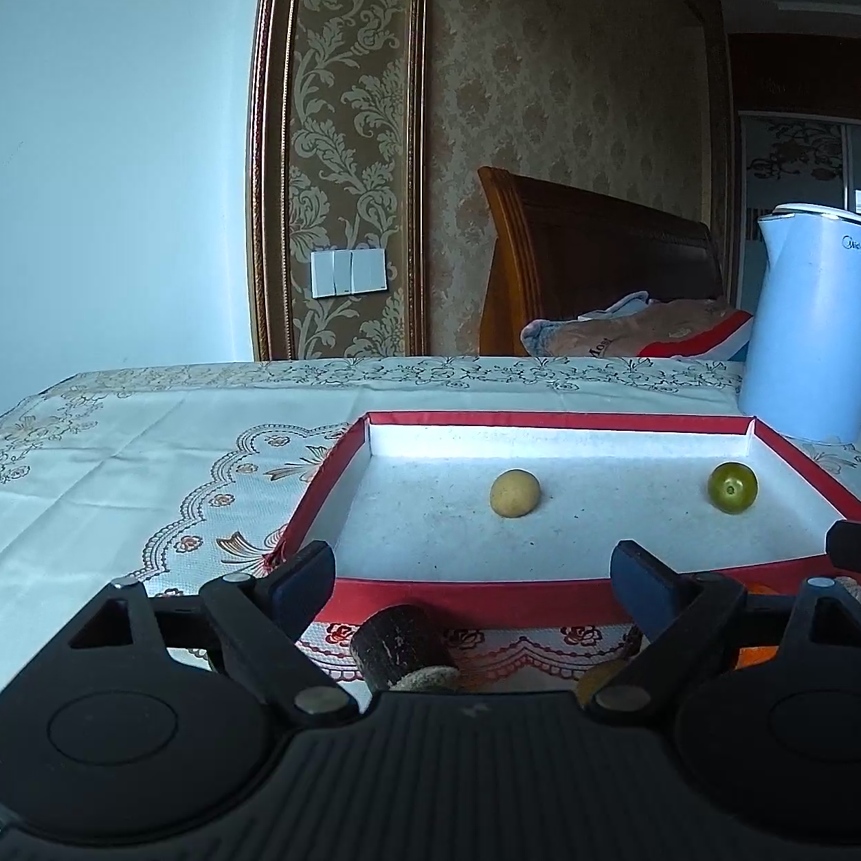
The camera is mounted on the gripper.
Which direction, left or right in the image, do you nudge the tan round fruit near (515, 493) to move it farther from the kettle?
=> Left
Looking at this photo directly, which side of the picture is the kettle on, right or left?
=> Right
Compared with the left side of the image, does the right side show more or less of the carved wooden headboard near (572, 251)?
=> More
